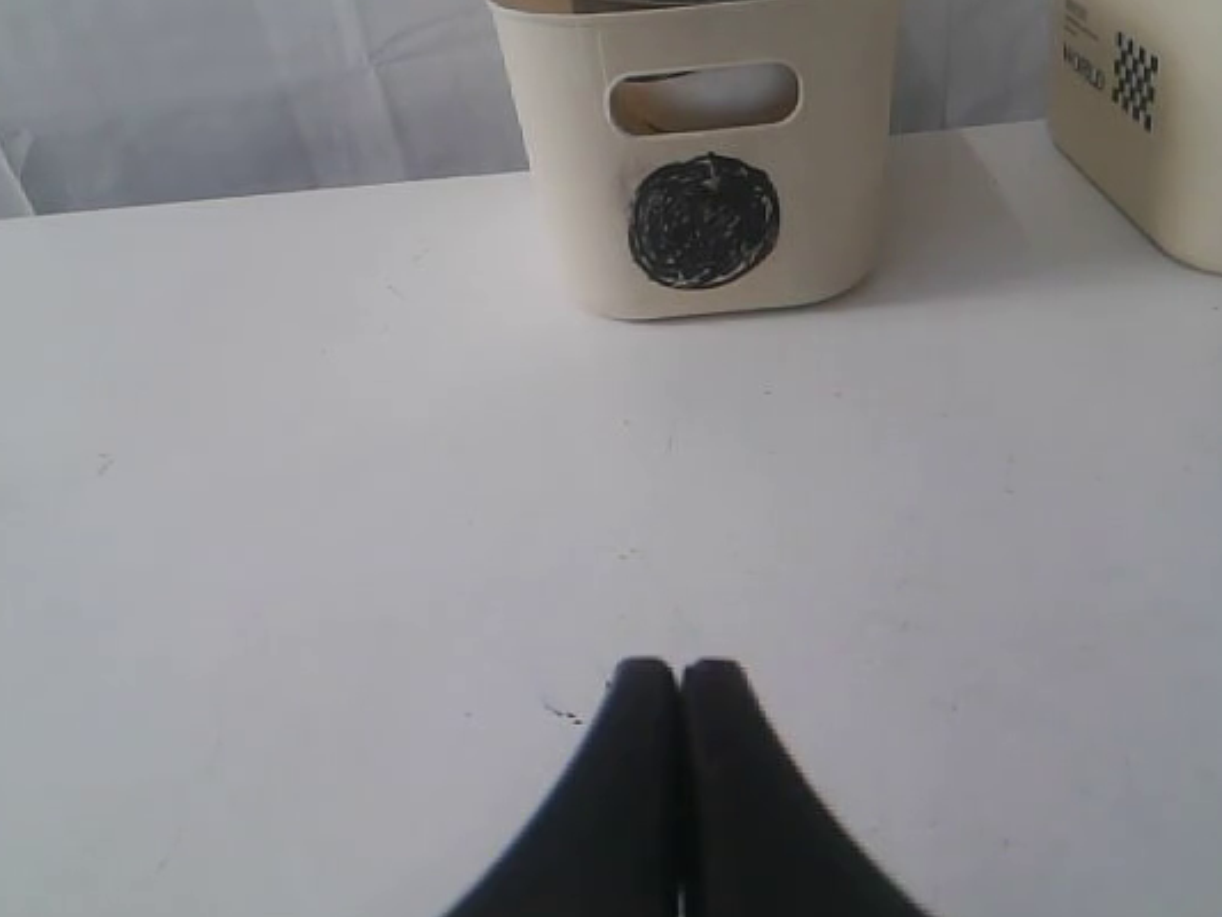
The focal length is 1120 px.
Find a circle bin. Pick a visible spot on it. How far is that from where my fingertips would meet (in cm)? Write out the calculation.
Where the fingertips would meet: at (679, 740), depth ≈ 12.0 cm
Circle bin: at (684, 209), depth ≈ 48.7 cm
Ahead = object depth - fingertip depth = 48.7 - 12.0 = 36.7 cm
Right of the fingertips ≈ 0.7 cm
Down from the fingertips ≈ -13.1 cm
Total distance = √(ahead² + right² + down²) = √(36.7² + 0.7² + (-13.1)²) = 39.0 cm
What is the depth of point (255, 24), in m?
0.729
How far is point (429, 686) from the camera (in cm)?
34.8
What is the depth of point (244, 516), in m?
0.434
